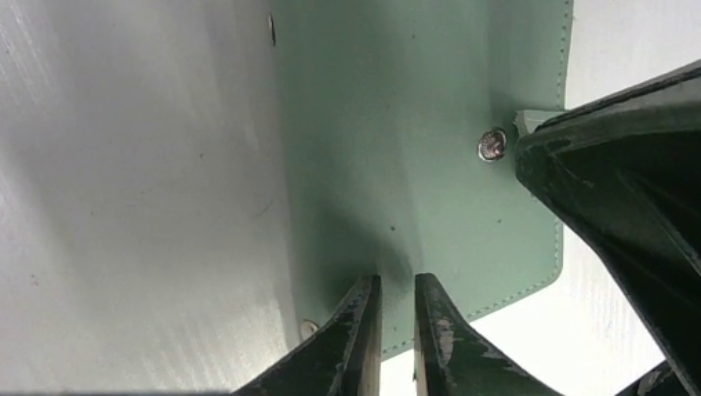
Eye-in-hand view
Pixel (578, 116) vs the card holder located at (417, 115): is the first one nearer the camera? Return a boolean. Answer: true
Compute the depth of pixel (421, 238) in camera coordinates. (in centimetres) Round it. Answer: around 15 centimetres
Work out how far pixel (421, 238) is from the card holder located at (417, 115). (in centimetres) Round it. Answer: around 3 centimetres
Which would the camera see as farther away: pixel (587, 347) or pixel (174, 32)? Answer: pixel (587, 347)
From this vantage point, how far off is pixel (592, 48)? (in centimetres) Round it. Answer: around 17 centimetres
